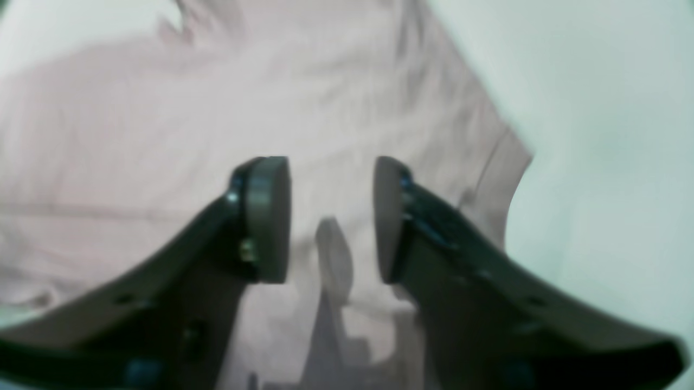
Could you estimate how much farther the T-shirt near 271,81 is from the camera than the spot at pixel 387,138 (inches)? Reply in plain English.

About 1.2 inches.

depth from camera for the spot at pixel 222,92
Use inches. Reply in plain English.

Depth: 8.9 inches.

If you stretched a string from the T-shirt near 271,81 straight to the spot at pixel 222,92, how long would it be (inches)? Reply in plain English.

Straight line: 1.6 inches.

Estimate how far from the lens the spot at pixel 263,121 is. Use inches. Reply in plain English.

8.4 inches from the camera.

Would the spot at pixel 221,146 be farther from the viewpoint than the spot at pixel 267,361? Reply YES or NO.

YES.

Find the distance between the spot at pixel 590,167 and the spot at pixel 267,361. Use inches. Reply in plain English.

I'd say 8.4 inches.

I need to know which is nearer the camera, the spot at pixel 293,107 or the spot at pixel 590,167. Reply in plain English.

The spot at pixel 590,167.

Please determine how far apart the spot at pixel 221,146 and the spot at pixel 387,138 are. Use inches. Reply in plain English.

About 4.7 inches.

